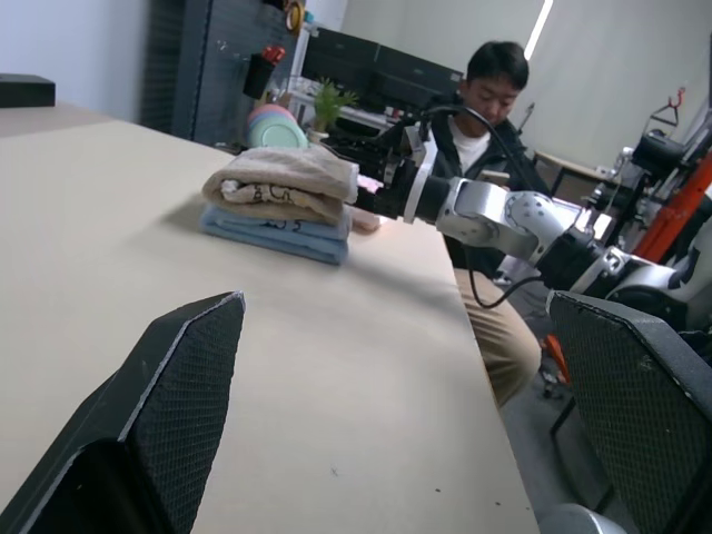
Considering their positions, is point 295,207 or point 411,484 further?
point 295,207

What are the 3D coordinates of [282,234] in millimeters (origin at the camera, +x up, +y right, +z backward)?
(38, -78, -475)

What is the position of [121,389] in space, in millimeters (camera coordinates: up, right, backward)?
(-17, -34, -63)

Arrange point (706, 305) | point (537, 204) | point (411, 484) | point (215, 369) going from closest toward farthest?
point (215, 369) → point (411, 484) → point (706, 305) → point (537, 204)

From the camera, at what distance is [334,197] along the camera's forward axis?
0.470 metres

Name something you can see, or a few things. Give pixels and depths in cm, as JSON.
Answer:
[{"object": "light blue folded towel", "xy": [279, 233], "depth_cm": 47.5}]

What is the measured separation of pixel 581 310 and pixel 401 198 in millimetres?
380

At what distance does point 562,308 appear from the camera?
96mm

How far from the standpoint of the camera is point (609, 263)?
1.297ft

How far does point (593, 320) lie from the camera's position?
8.4 centimetres

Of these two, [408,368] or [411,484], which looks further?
[408,368]

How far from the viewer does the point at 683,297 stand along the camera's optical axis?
34.6cm

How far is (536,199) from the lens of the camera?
0.433 metres

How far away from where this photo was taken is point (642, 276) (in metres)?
0.382

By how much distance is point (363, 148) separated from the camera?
49.2cm

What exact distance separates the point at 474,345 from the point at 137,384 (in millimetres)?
372

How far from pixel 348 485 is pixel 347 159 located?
0.356m

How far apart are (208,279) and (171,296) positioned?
0.045 m
